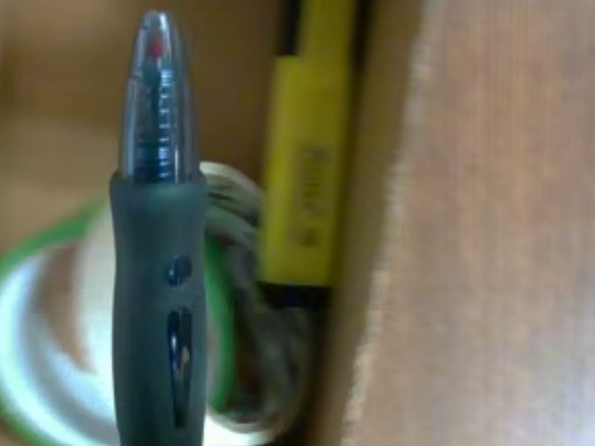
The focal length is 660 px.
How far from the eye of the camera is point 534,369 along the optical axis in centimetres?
27.2

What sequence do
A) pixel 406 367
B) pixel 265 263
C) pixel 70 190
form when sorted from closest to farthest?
pixel 265 263
pixel 70 190
pixel 406 367

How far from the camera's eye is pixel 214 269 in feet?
0.749

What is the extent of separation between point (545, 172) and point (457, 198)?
0.030 metres

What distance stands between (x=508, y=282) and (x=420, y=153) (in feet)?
0.194

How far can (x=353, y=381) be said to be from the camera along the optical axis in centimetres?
16.4

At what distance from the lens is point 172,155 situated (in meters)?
0.077

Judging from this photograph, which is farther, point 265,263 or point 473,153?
point 473,153

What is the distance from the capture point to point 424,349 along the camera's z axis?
0.882 feet

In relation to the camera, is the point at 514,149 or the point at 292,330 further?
the point at 514,149

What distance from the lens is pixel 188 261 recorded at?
8.0 centimetres

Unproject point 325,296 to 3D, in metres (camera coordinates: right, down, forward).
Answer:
(0.008, 0.025, 0.229)

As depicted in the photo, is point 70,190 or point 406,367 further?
point 406,367

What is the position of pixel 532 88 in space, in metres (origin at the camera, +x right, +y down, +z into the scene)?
(0.078, -0.045, 0.247)

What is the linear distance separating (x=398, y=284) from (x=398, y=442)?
0.069 m

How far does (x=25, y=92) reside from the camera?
0.238 metres

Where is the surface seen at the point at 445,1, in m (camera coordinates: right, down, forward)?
(0.048, -0.074, 0.239)

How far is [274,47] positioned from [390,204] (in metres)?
0.104

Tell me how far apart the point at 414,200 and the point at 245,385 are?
92mm

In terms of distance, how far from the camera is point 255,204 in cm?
22.7

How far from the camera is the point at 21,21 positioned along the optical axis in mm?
233

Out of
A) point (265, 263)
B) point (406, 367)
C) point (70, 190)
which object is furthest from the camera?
point (406, 367)

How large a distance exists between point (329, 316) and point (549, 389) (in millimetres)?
102
